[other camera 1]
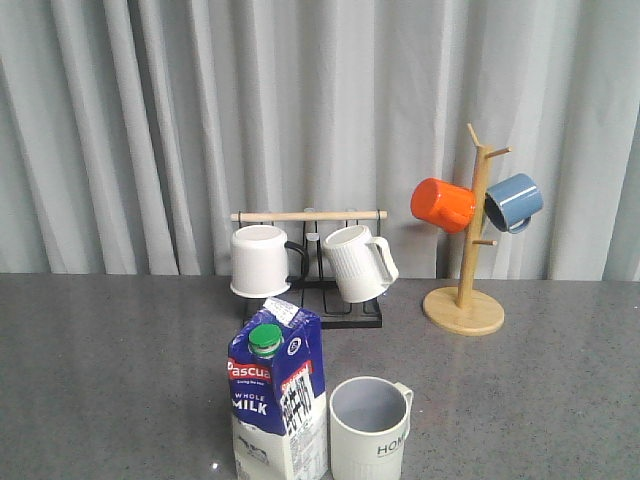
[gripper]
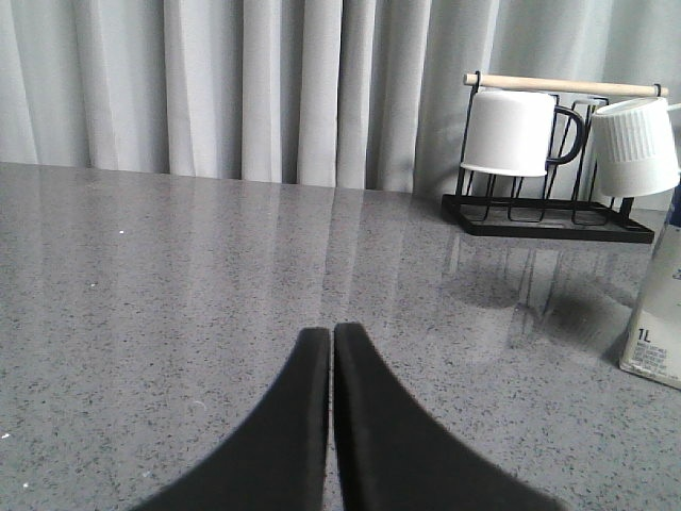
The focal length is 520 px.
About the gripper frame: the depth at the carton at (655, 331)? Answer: ~346 mm
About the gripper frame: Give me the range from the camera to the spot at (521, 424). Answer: ~300 mm
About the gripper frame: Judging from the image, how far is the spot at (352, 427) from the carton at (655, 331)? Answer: ~339 mm
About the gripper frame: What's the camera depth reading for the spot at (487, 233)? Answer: ~620 mm
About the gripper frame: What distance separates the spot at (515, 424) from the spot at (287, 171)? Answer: ~585 mm
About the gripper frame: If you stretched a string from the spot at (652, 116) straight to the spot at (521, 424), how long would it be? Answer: ~429 mm
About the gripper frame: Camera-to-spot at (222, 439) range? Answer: ~265 mm
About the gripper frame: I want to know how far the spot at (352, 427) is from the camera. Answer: ~78 mm
